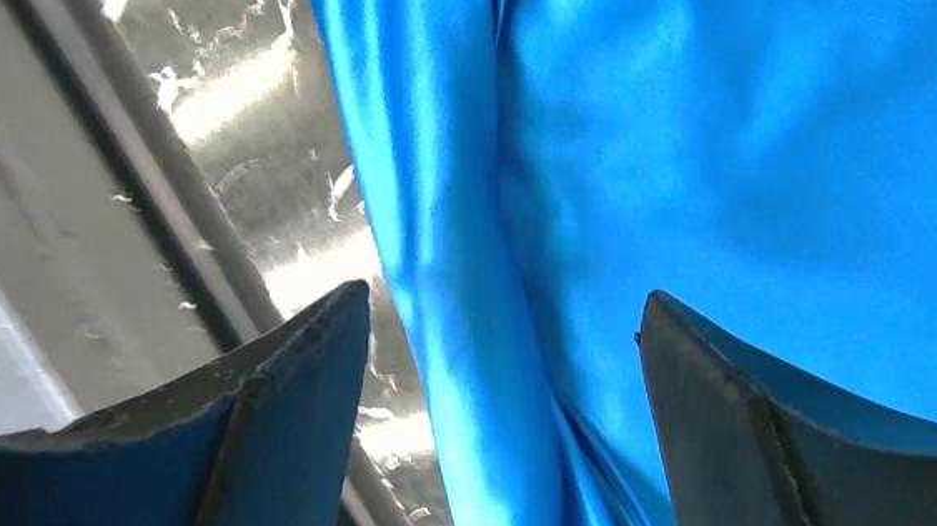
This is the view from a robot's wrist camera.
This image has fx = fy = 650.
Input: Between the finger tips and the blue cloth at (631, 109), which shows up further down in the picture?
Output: The finger tips.
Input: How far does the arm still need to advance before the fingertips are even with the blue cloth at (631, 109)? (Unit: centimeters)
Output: Roughly 4.5 centimeters.
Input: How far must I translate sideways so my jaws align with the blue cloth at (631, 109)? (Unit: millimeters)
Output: 34 millimeters to the right.
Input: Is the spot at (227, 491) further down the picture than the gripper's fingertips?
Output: Yes.
